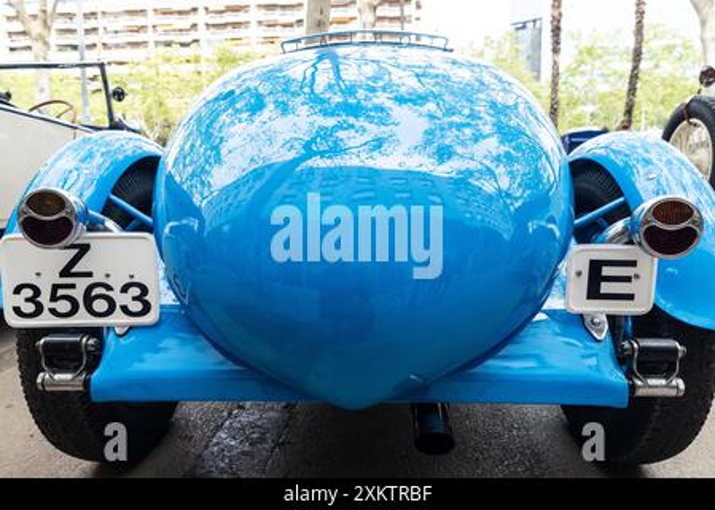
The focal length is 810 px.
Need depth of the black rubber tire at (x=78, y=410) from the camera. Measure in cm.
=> 201cm
